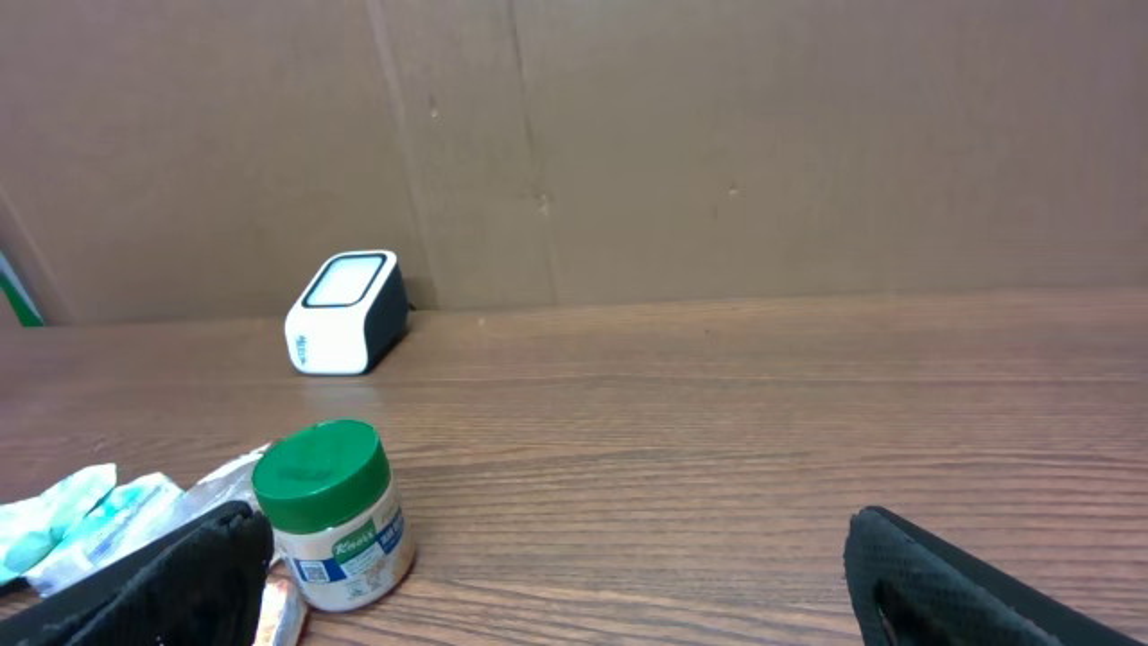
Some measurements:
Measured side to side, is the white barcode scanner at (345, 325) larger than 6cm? Yep
